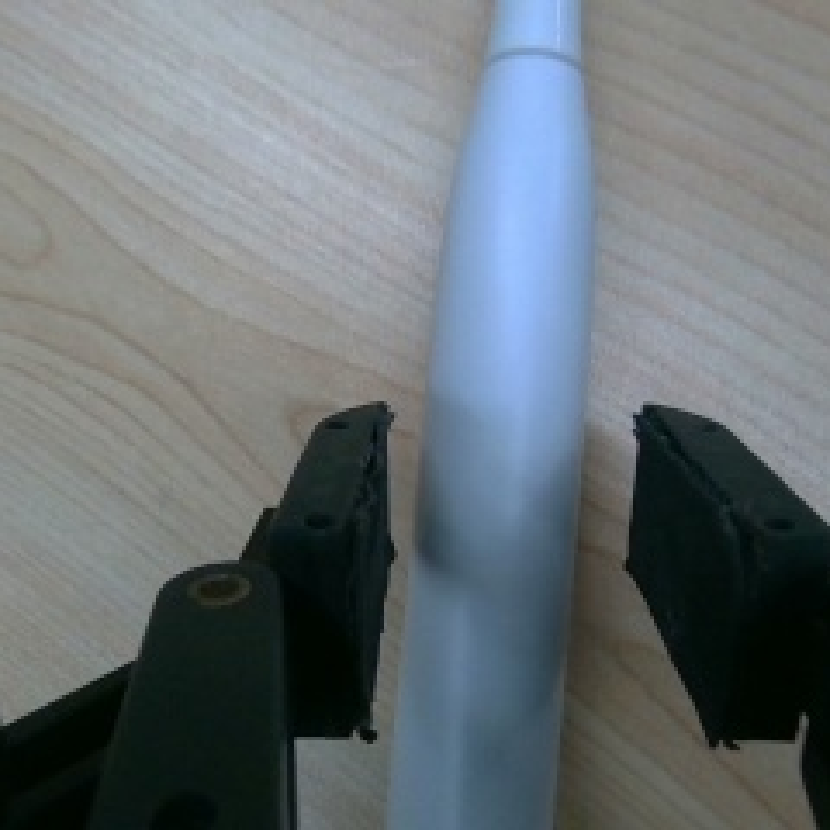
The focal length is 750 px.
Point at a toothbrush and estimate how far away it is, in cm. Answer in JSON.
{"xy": [478, 721], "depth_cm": 8.8}
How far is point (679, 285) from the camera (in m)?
0.127
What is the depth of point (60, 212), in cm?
13.4
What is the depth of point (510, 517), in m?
0.099
